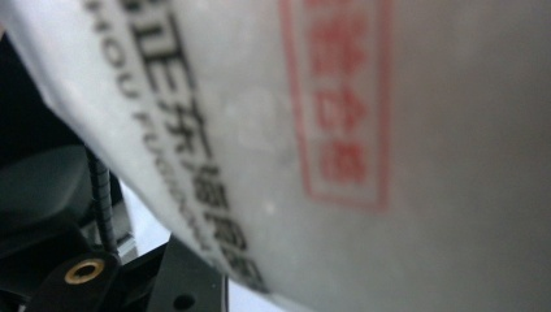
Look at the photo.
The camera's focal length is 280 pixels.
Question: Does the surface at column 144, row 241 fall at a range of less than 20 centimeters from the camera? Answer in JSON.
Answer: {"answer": false}

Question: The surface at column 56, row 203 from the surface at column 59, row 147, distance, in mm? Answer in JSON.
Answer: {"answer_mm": 75}

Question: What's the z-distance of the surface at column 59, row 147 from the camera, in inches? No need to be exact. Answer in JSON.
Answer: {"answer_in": 9}

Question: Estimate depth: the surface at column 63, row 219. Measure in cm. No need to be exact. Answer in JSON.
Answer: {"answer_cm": 18}

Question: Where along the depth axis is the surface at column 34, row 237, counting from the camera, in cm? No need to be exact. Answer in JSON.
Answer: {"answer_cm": 18}

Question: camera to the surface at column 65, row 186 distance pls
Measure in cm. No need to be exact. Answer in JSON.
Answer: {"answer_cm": 20}

